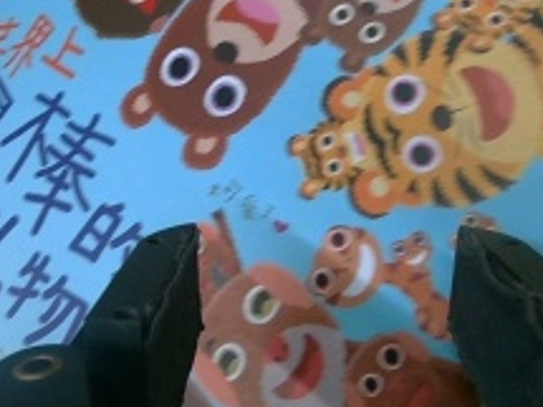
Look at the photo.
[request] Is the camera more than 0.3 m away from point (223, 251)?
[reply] No.
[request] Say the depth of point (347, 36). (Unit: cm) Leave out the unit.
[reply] 14.6
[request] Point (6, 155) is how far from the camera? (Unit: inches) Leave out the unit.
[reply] 7.3
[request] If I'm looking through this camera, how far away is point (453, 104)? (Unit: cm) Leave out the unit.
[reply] 12.9
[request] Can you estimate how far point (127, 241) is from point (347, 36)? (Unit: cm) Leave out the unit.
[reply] 8.2
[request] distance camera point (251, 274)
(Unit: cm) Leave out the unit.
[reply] 13.7
